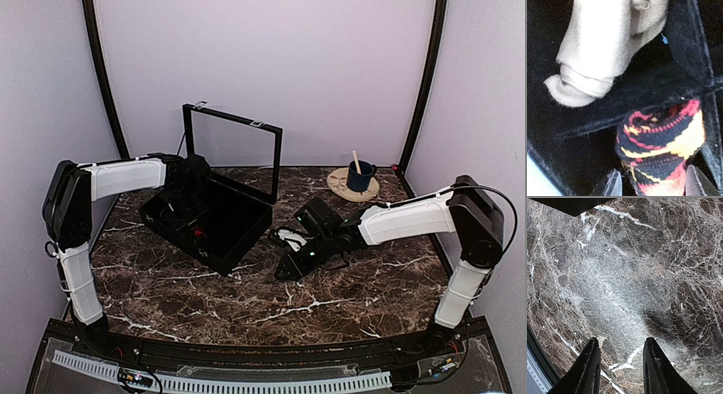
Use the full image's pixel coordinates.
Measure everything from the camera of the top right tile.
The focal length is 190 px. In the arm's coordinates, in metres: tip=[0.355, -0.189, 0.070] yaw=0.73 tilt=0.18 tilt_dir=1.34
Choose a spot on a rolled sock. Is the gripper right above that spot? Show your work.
Rolled sock: at (662, 144)
Spot straight below the gripper: (653, 174)
Gap right in the image ~ 0.002 m
Gap up in the image ~ 0.026 m
Image right, in the arm's axes = (cos(yaw), sin(yaw)) = (cos(0.73), sin(0.73)) = (0.745, 0.667)
Image up, in the arm's axes = (-sin(yaw), cos(yaw)) = (-0.667, 0.745)
Move = gap right * image right + gap up * image up = 0.002 * (0.745, 0.667) + 0.026 * (-0.667, 0.745) = (-0.016, 0.021) m
Goal = tip + move = (0.355, -0.189) + (-0.016, 0.021) = (0.339, -0.168) m
Distance to move = sqrt((-0.016)**2 + 0.021**2) = 0.026 m
Lined up (within 0.02 m)? 0.026 >= 0.02, so no
